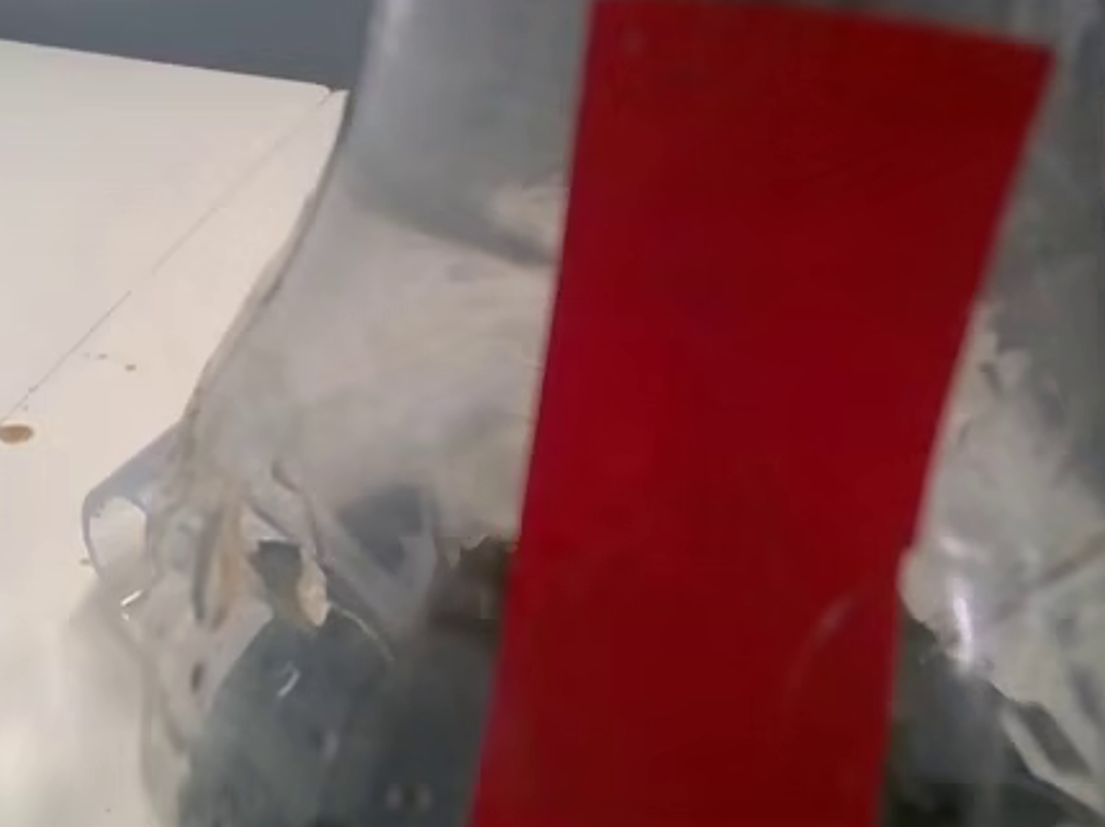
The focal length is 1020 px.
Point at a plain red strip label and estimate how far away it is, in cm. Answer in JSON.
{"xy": [792, 170], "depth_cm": 6.5}
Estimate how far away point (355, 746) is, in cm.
7.3
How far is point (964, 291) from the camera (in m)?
0.07
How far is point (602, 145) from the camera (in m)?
0.07
